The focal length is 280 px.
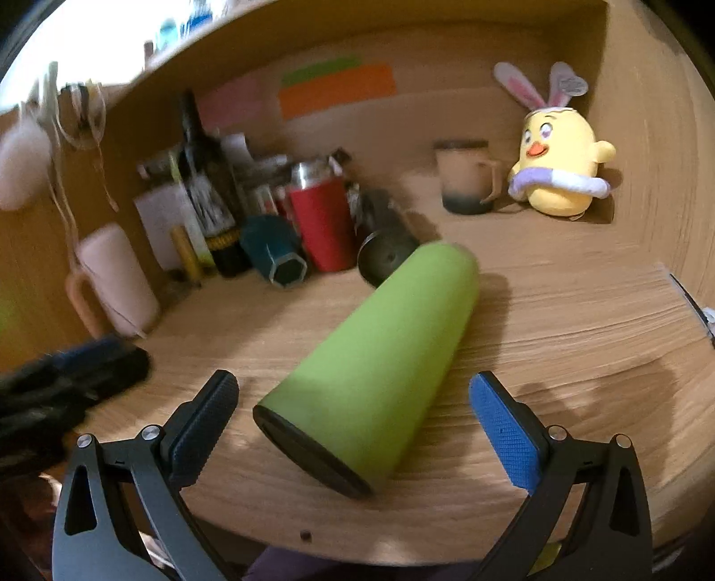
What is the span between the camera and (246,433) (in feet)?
0.514

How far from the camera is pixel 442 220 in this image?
399 millimetres

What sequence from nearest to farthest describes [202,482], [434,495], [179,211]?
[434,495], [202,482], [179,211]

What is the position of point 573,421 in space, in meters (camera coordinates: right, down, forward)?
(0.126, 0.071, 0.107)

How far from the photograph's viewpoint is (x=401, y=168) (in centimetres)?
44.9

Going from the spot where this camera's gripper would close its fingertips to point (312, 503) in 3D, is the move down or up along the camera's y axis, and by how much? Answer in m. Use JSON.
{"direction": "down", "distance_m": 0.069}

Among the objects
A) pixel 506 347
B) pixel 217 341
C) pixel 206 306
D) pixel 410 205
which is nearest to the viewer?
pixel 506 347

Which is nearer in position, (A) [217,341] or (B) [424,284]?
(B) [424,284]

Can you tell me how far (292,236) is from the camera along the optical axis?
31.7 centimetres

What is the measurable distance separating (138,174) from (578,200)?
71.4 cm

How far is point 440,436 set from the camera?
0.131m

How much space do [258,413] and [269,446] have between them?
0.069 m

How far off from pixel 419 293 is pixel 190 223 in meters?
0.389

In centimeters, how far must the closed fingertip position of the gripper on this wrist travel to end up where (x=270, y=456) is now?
7.8

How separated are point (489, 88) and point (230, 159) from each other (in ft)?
1.475

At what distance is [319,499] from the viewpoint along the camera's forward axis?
113 mm

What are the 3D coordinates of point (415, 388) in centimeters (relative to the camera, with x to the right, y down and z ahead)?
(2.7, 4.0, 11.3)

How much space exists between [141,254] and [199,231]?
13.3cm

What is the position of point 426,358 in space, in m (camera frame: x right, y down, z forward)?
(0.035, 0.029, 0.124)

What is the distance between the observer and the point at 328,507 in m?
0.108

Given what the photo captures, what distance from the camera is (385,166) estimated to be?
0.451m

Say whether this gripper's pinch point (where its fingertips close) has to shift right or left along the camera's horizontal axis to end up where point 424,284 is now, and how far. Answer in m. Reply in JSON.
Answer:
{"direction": "right", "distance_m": 0.040}

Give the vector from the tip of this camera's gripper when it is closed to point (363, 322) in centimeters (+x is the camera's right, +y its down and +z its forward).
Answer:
(0.4, -2.4, 0.4)

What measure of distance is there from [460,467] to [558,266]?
236 mm

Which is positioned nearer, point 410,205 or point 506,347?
point 506,347

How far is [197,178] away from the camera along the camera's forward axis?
30.2 cm

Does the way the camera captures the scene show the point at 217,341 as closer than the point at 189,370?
No
